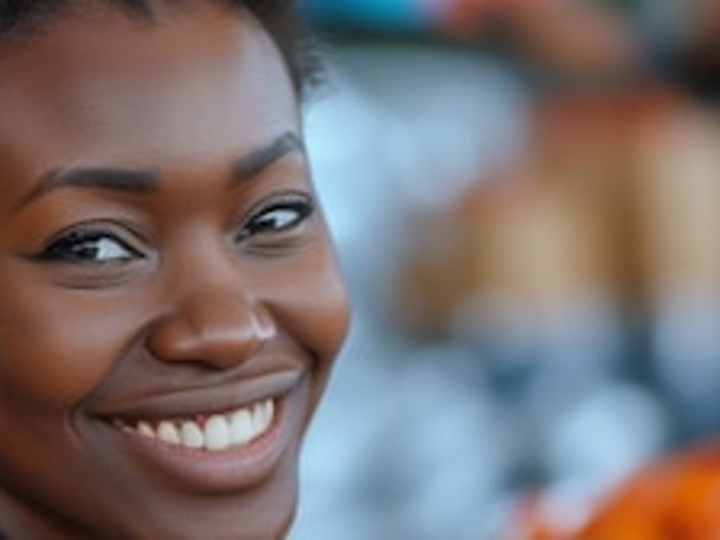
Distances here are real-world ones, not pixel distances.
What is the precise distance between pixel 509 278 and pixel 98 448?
16.6 feet

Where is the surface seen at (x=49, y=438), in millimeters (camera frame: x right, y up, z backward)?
(-167, -90, -1386)

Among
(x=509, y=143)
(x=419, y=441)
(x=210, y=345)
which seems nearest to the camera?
(x=210, y=345)

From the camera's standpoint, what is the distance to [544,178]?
22.6 feet

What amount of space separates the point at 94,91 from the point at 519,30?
6318mm

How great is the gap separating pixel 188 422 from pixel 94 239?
4.4 inches

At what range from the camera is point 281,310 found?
144 cm

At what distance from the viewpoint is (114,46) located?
1.39 metres

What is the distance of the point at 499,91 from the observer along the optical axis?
769 centimetres

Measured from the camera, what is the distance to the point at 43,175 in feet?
4.47

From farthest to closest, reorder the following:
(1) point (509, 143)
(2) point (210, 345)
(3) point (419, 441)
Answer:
(1) point (509, 143), (3) point (419, 441), (2) point (210, 345)

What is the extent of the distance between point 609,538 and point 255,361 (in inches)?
76.0

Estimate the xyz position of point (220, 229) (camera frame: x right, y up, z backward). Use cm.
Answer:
(-8, 2, -141)

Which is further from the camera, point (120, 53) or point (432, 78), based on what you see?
point (432, 78)

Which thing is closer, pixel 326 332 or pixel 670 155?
pixel 326 332

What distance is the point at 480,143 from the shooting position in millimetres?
7333

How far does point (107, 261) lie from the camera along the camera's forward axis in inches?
54.2

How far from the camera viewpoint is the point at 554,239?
6524mm

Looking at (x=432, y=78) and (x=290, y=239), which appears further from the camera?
(x=432, y=78)

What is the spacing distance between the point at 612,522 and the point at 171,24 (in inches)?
78.7

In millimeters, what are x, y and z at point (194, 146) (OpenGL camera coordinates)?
(-89, 66, -1390)

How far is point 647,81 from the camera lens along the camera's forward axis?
7098 mm

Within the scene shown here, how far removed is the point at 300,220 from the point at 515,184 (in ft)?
17.2
